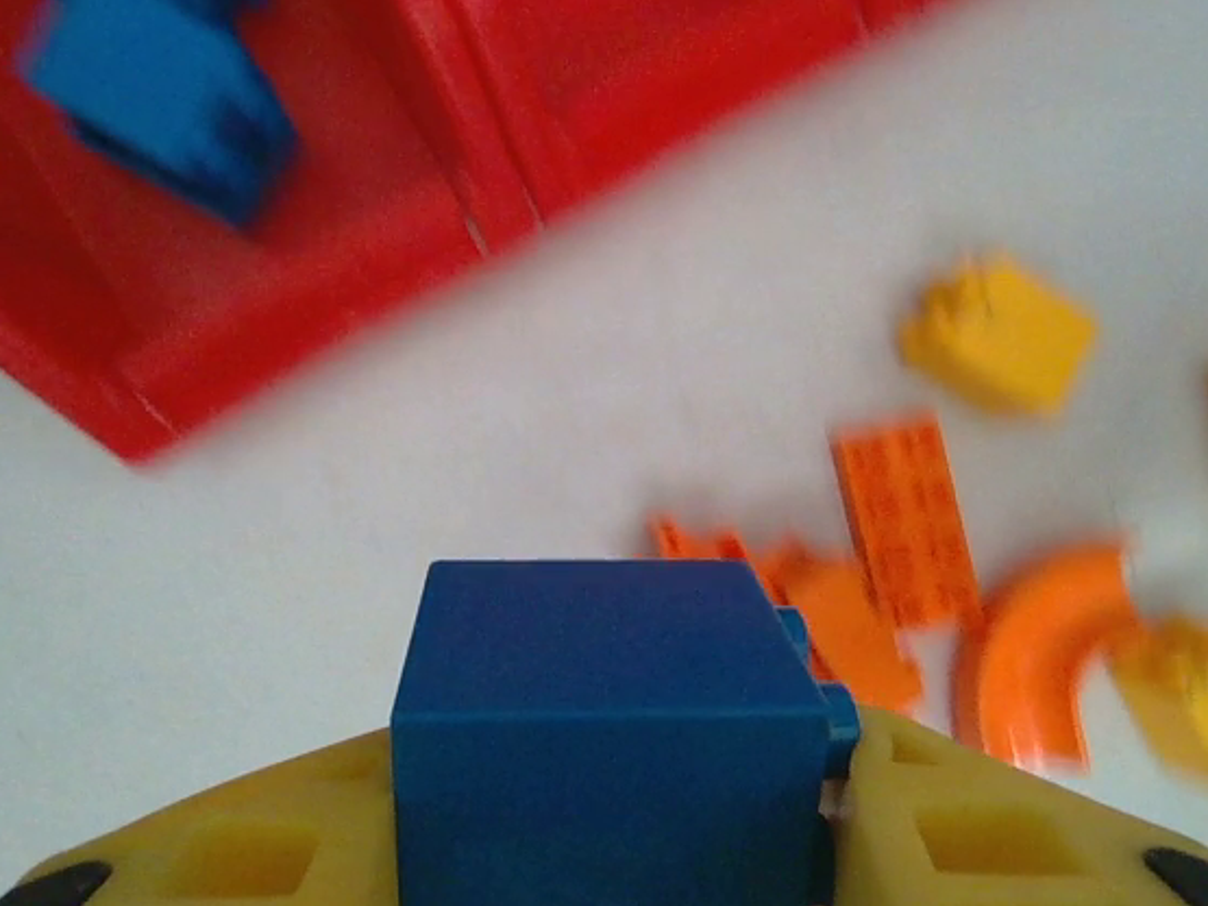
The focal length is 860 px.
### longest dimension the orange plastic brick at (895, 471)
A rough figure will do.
60 mm

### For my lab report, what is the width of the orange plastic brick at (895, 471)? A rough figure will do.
34 mm

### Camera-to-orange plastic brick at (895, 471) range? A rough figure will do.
255 mm

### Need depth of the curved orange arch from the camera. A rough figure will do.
257 mm

